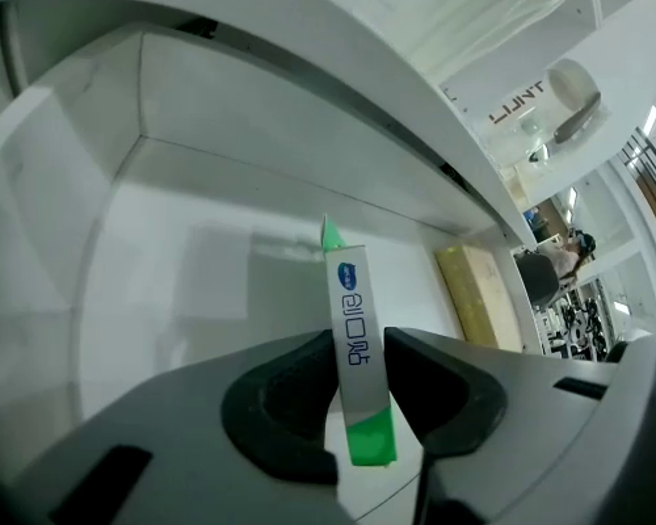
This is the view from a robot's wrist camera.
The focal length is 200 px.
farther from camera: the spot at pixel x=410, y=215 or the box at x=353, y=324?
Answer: That's the spot at pixel x=410, y=215.
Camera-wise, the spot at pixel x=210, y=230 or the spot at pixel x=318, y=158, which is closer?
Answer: It's the spot at pixel x=210, y=230.
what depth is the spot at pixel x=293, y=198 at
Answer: 6.4 in from the camera.
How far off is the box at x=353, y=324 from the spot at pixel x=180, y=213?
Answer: My estimate is 4.9 in.
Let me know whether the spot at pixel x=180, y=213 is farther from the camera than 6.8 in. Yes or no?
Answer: no
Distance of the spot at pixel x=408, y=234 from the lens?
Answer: About 9.5 in.
